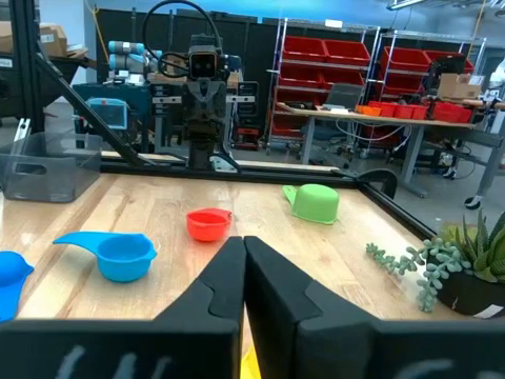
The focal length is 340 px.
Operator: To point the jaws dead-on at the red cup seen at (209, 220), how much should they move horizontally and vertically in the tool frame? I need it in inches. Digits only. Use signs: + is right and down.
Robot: [-0.3, 6.3]
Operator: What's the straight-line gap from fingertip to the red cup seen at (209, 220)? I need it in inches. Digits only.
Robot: 15.4
